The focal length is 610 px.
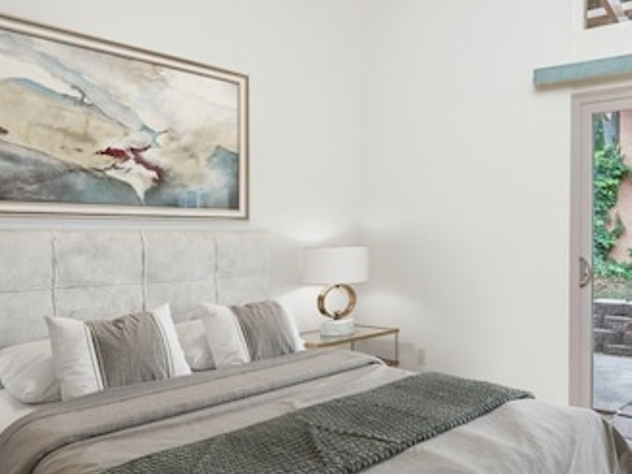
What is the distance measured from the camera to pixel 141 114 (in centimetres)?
343

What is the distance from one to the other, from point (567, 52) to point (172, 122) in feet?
7.59

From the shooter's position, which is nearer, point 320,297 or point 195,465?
point 195,465

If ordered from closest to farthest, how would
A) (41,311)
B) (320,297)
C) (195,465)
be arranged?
(195,465), (41,311), (320,297)

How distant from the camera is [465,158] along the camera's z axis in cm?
398

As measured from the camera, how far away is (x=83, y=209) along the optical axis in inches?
127

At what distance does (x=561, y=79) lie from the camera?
3.43 m

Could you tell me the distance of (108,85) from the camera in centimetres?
331

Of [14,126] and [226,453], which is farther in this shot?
[14,126]

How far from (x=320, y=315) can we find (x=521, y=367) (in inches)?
56.0

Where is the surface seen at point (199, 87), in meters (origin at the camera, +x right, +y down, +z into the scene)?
(-0.65, -0.86, 3.67)

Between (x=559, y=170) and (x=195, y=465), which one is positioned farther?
(x=559, y=170)

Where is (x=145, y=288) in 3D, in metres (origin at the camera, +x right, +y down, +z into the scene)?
(-0.86, 0.27, 3.32)

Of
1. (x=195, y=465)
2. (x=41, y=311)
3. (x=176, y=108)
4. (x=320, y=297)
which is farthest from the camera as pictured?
(x=320, y=297)

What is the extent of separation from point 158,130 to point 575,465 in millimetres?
2661

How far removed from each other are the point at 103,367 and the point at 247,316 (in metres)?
0.76

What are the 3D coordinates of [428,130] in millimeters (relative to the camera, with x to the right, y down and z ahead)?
(792, -741, 4194)

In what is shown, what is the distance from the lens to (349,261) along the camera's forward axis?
4015 millimetres

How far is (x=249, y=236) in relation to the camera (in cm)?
378

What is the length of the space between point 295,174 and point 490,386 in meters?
2.19

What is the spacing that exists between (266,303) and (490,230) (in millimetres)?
1519

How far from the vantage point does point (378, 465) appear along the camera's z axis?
1781 mm

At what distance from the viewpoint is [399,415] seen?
214 cm
